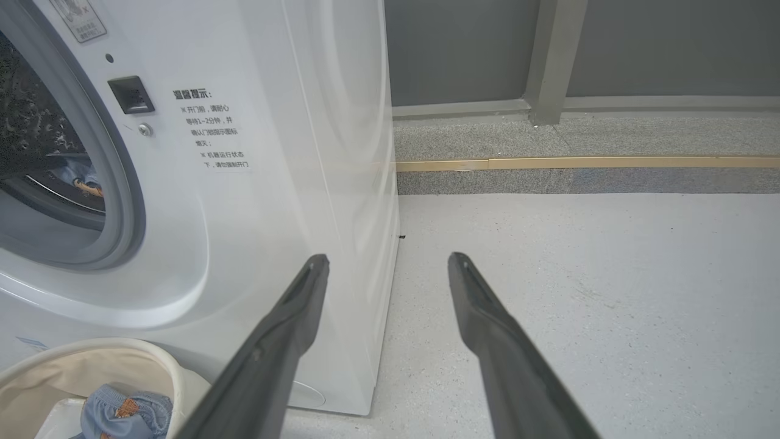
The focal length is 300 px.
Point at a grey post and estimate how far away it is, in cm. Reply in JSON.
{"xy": [551, 34], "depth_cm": 83.7}
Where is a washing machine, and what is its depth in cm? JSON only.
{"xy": [212, 101], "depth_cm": 16.3}
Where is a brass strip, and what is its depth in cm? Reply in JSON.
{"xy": [618, 160], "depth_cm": 80.8}
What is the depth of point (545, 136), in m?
0.92
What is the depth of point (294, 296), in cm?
8.6
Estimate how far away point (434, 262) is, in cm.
71.2
